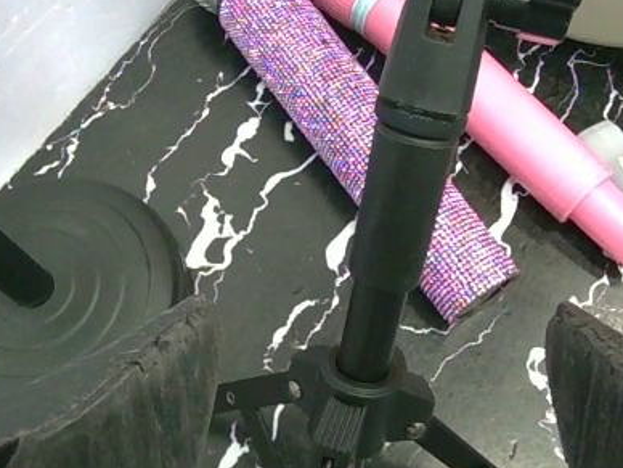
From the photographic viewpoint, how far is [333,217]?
1.035ft

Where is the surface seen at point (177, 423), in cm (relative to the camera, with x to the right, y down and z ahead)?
(-2.3, 3.3, 12.4)

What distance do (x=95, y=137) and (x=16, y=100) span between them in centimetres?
3.7

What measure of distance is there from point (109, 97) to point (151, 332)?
9.90 inches

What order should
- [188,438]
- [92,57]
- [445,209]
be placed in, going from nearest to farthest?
[188,438] < [445,209] < [92,57]

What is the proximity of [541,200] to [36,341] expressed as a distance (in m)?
0.215

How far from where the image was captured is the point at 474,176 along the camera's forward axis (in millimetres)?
319

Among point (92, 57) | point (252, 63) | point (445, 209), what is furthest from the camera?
point (92, 57)

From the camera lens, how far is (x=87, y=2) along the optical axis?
0.347 metres

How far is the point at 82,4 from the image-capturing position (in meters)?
0.345

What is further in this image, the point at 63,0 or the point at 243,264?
the point at 63,0

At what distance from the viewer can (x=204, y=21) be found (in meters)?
0.368

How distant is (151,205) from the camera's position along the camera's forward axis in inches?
12.80

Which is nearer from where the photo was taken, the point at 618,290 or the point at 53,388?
the point at 53,388

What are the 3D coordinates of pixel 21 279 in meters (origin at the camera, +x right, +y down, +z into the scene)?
(-0.105, 0.016, 0.267)

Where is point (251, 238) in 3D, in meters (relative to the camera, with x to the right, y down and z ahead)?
(-0.026, 0.002, 0.314)

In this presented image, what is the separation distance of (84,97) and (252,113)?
83 mm

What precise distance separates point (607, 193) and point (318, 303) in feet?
0.430

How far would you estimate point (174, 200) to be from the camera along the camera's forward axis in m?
0.325

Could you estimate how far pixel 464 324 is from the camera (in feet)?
0.952

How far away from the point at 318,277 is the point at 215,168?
0.241ft

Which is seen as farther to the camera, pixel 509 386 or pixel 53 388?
pixel 509 386

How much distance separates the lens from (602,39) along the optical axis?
0.309 m
